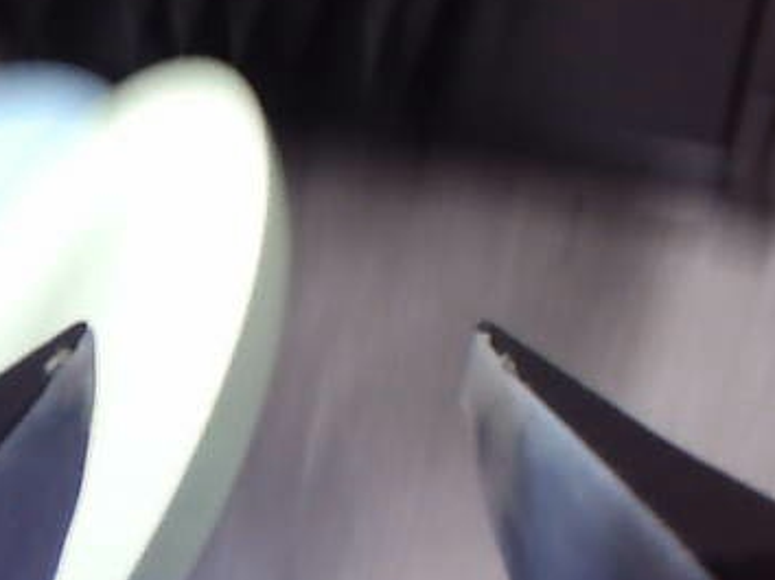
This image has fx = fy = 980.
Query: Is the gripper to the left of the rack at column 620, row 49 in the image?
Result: yes
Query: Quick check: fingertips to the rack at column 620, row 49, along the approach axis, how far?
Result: about 21.5 centimeters
